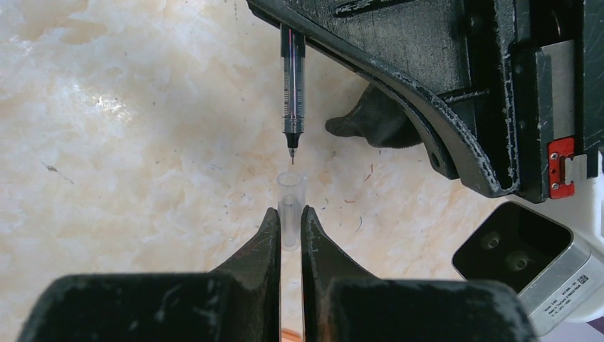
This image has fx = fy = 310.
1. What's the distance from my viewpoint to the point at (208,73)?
9.9 inches
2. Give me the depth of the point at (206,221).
11.9 inches
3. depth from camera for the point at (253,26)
9.9 inches
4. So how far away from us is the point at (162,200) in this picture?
11.0 inches
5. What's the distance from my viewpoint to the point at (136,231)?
11.1 inches
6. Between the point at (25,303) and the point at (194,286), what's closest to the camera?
The point at (194,286)
